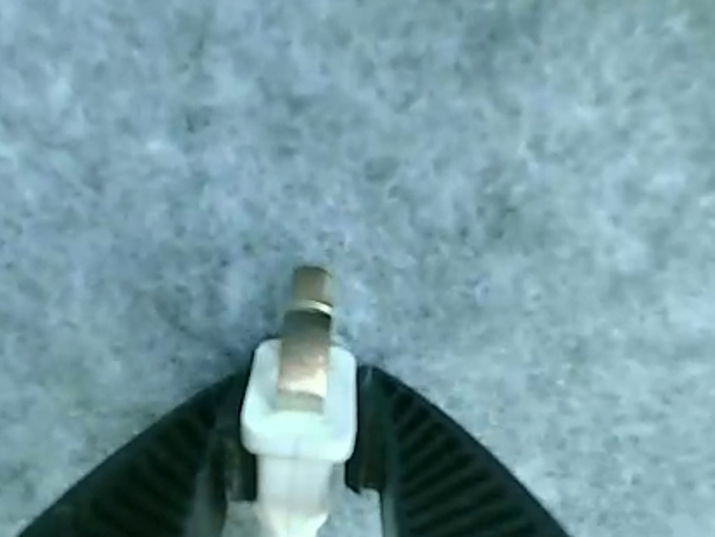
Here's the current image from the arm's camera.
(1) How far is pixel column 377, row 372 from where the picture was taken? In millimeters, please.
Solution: 116 mm
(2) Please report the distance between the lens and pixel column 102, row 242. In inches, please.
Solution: 4.2 in
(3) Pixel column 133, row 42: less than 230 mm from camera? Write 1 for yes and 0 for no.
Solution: 1
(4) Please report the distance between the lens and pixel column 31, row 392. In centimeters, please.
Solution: 11.5 cm
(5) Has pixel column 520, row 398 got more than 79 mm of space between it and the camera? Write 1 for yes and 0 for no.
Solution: 1
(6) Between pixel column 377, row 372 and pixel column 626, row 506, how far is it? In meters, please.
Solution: 0.049 m
